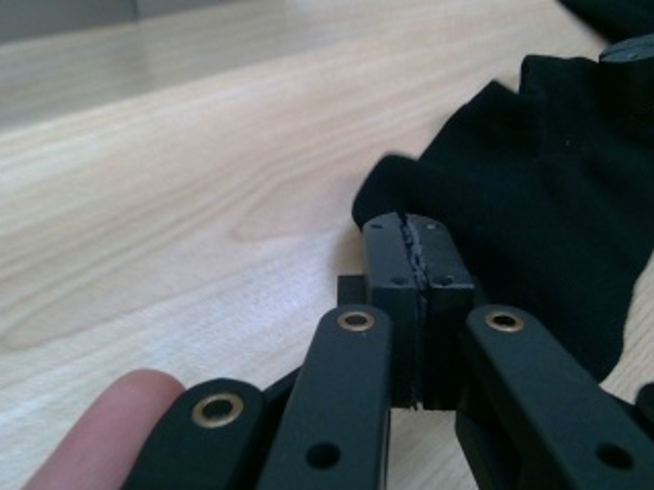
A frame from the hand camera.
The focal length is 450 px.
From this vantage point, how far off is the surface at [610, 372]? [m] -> 0.117m.
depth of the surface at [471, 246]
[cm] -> Roughly 12.4cm.
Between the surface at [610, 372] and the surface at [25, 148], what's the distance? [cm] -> Straight line: 17.7cm.
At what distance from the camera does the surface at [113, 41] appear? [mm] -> The depth is 161mm.
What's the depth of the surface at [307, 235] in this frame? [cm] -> I'd say 13.4cm.
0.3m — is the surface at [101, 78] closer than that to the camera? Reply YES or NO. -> YES
